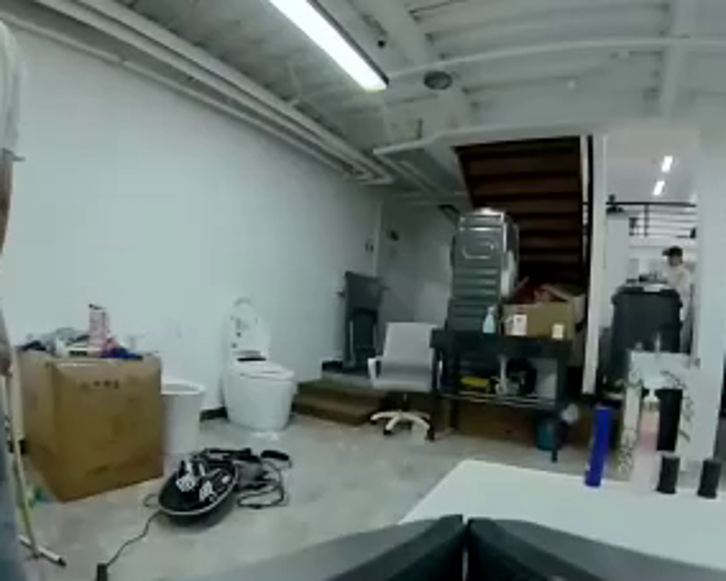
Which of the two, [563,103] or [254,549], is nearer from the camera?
[254,549]

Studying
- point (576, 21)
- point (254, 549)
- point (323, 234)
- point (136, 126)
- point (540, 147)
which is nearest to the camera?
point (254, 549)

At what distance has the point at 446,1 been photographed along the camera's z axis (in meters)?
2.138

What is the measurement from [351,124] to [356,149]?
27.3cm

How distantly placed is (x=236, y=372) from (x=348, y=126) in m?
2.578

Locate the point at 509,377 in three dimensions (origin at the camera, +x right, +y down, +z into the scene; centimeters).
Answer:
(122.4, 73.8, 302.7)

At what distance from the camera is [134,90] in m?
2.512

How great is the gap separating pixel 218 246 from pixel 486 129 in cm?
250.4

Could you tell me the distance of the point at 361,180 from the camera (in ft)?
14.944

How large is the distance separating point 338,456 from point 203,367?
1351 millimetres

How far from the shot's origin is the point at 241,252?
11.184 ft

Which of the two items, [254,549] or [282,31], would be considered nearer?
[254,549]

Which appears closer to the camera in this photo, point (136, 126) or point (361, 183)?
point (136, 126)

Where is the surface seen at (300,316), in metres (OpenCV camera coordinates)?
(-0.645, 0.257, 4.024)

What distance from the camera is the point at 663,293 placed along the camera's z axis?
256.9cm

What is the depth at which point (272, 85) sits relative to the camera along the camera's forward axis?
3.372 m

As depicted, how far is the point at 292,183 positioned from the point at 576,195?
9.690ft

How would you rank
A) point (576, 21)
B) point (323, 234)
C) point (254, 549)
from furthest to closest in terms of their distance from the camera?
1. point (323, 234)
2. point (576, 21)
3. point (254, 549)

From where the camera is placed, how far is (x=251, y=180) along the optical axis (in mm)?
3463

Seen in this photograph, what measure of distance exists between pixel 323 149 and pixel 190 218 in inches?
62.67

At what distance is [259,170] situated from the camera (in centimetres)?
352.3

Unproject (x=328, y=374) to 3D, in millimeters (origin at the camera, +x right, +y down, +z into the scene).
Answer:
(-401, 933, 4299)

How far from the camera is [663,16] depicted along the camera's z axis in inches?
65.66
